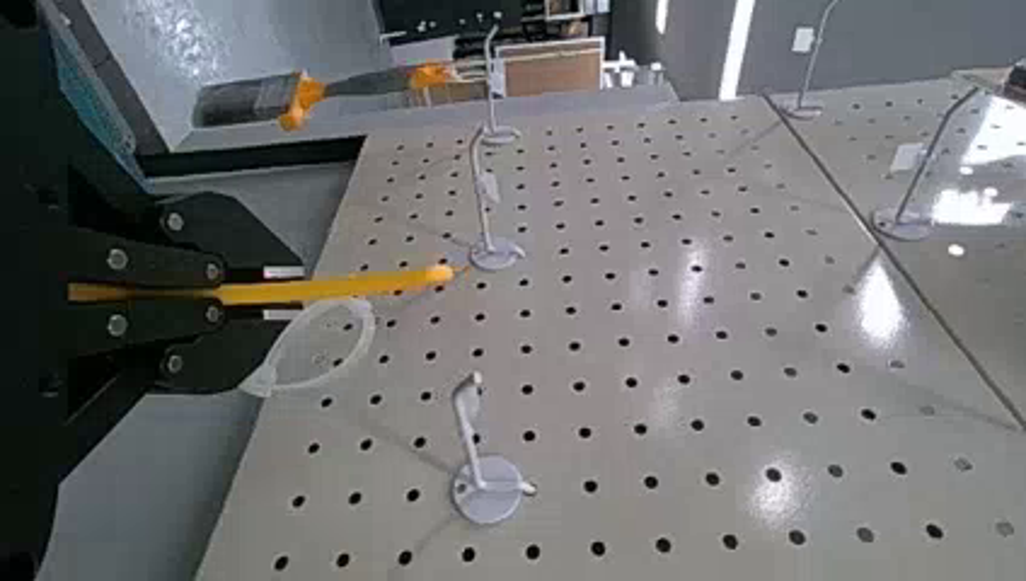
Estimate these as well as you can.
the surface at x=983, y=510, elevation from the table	0.0 cm
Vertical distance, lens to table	24.5 cm
